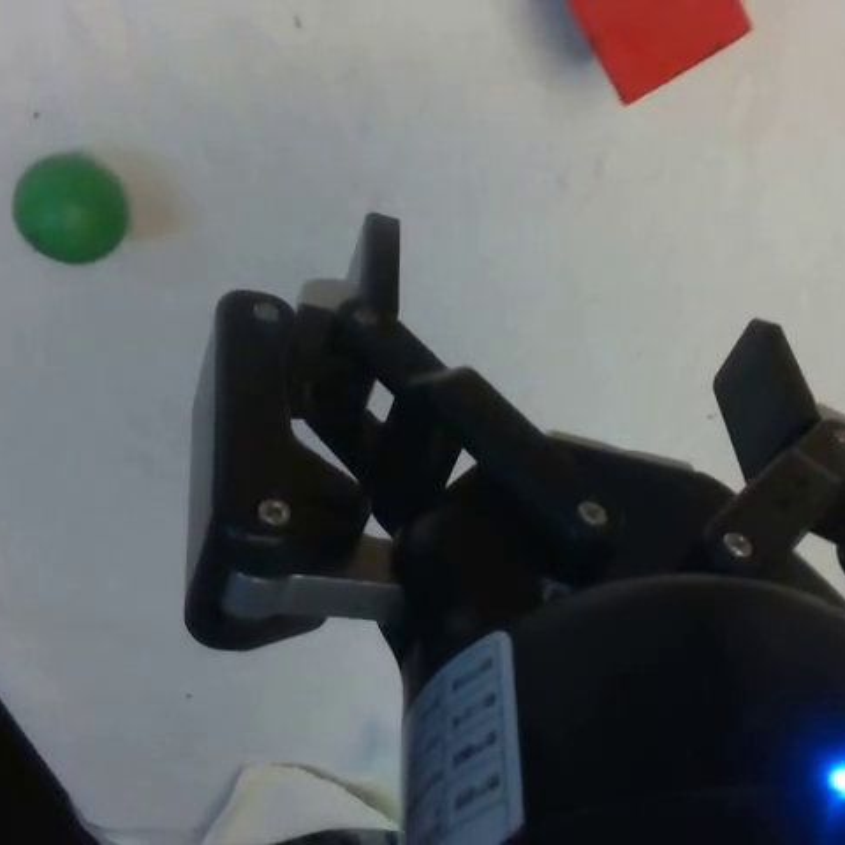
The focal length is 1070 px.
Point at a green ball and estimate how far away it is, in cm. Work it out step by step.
Location: (71, 208)
Endpoints: (41, 252), (101, 165)
Size in pixels = sqrt((101 - 41)^2 + (252 - 165)^2) = 106 px
Real size ≈ 4.2 cm
Depth = focal length * real size / size in pixels = 1070 * 4.2 / 106 = 42.4 cm
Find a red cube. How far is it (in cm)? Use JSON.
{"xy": [659, 37], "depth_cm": 36.6}
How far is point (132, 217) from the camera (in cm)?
46.4
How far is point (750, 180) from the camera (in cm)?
45.9
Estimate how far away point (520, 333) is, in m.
0.511
